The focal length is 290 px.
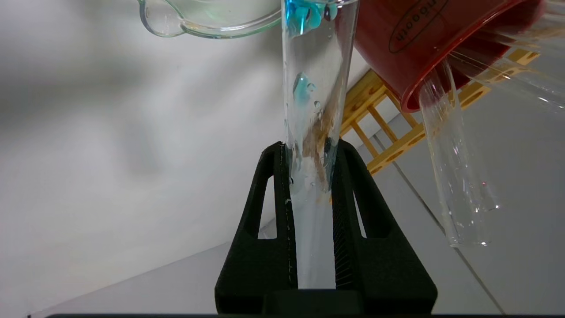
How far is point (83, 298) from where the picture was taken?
486 millimetres

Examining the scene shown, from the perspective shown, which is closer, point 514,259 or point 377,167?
point 377,167

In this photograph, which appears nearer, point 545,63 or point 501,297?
point 545,63

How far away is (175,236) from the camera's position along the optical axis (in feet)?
1.534

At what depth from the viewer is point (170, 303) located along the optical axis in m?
0.555

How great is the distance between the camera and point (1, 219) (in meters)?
0.207

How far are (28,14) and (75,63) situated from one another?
28 mm

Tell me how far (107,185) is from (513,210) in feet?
1.681

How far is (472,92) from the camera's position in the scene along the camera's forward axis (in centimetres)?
24.5

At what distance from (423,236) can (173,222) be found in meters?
0.411

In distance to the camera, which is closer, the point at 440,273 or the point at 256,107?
the point at 256,107

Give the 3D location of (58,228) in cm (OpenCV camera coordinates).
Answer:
(-20.6, 6.0, 25.9)

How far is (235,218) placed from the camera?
0.562 meters

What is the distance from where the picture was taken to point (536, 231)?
1.302ft

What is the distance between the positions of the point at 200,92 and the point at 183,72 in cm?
2.5

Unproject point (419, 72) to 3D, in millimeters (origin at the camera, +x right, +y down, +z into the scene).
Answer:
(66, -44, 140)

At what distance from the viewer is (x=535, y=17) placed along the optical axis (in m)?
0.137

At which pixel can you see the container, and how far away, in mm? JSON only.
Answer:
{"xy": [198, 26], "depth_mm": 115}
